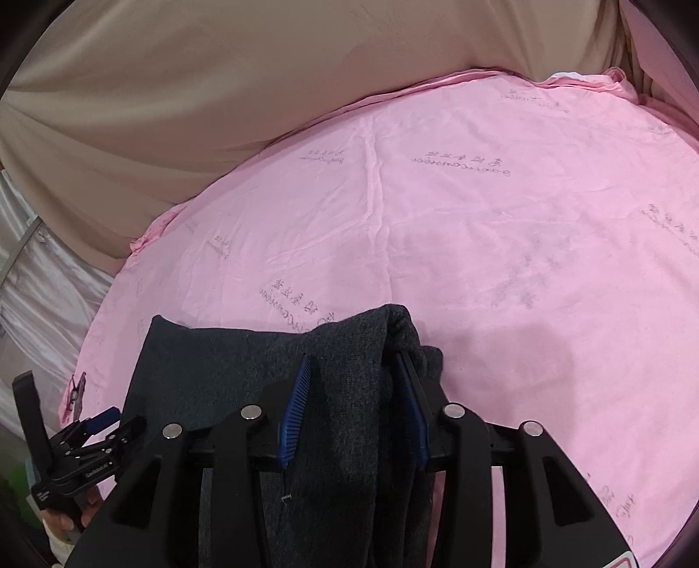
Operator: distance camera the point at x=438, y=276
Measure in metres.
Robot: I'd estimate 0.169 m.
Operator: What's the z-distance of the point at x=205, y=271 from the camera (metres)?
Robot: 0.359 m from the camera.
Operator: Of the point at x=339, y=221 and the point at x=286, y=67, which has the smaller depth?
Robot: The point at x=339, y=221, I think.
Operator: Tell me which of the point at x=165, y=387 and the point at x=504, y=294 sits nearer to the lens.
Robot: The point at x=504, y=294 is closer.
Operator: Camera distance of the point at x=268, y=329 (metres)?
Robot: Estimated at 0.212 m.
